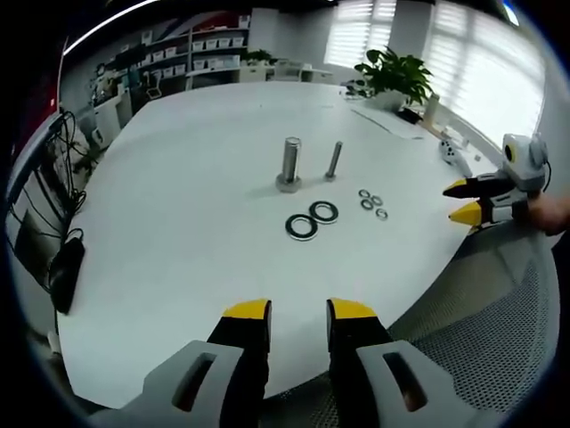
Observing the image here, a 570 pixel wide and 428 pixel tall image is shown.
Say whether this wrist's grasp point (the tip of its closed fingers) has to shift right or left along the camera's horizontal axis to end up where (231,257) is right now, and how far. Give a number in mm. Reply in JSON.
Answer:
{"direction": "left", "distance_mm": 61}

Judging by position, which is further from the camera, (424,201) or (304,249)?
(424,201)

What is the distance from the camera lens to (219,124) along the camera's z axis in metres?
0.38

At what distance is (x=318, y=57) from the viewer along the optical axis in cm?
296.4

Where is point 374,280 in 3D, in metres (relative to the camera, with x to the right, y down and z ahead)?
(0.080, 0.064, 0.175)

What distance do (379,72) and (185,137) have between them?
0.90 metres

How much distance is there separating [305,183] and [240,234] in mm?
119

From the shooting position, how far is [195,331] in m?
0.12

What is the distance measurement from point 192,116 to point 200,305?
0.51 m

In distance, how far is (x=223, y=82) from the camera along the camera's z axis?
3269mm

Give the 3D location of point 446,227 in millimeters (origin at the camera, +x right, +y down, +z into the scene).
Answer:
(253, 17, 244)

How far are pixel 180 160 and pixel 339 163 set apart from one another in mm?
280

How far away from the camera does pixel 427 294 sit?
16.4 centimetres

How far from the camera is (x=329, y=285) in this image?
0.550 ft

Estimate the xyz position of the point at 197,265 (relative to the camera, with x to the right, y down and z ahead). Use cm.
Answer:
(-9.7, 4.7, 16.2)

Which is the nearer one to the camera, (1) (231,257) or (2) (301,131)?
(1) (231,257)

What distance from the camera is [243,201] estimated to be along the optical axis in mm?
226

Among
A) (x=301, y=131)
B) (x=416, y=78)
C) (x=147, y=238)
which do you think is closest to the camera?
(x=147, y=238)

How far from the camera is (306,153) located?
1.049ft

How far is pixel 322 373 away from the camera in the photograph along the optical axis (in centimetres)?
11.3

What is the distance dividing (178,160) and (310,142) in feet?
0.83

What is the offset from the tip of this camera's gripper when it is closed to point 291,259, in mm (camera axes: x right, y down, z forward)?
(-2, -10, 58)

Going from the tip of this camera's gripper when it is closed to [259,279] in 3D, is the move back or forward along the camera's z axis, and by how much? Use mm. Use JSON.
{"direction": "forward", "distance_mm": 39}

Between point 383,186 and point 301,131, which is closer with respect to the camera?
point 383,186

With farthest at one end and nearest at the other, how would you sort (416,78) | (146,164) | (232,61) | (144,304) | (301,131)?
(232,61) > (416,78) > (301,131) > (146,164) > (144,304)

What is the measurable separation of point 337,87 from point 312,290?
128.2 cm

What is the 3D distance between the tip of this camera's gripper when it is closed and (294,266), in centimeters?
5.3
